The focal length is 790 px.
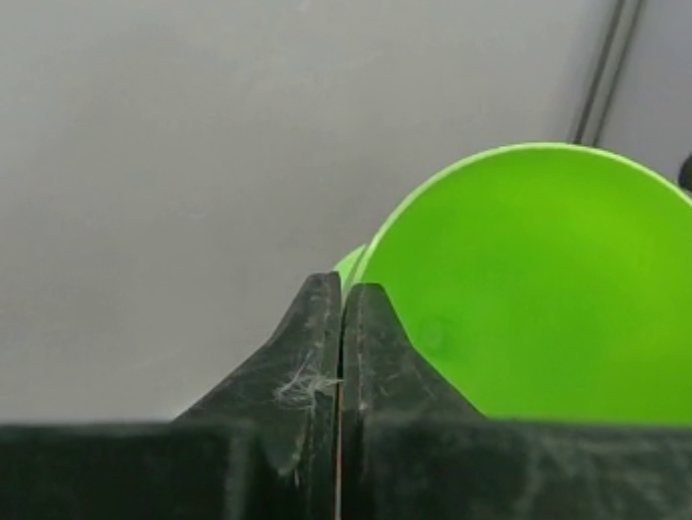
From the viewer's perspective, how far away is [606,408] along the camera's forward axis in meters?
0.180

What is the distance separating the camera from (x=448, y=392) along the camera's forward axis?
0.302 feet

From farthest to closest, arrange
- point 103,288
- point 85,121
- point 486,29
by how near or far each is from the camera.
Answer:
1. point 486,29
2. point 103,288
3. point 85,121

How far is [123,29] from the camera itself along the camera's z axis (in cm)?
49.0

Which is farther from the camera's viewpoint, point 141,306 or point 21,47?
point 141,306

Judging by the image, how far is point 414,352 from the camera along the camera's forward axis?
4.17 inches

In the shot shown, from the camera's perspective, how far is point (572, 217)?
0.557ft

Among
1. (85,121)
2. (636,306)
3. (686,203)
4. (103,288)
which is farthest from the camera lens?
(103,288)

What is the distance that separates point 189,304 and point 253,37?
23.0 centimetres

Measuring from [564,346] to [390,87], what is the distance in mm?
518

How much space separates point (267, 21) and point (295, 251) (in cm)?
22.5

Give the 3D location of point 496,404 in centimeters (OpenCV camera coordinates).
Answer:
(3.7, 3.5, 19.5)

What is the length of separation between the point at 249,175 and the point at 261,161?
15mm

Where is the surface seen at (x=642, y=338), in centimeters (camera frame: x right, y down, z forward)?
(6.5, 1.7, 17.4)

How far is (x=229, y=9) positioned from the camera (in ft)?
1.746

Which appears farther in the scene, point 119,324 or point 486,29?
point 486,29

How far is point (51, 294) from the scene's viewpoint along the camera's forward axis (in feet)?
1.839

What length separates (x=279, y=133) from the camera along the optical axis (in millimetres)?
623

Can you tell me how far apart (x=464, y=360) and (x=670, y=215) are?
64 mm

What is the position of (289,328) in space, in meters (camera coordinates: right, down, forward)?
(-0.008, 0.010, 0.115)

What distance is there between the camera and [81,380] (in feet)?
2.043

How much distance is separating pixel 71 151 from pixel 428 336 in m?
0.385

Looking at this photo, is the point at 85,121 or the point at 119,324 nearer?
the point at 85,121
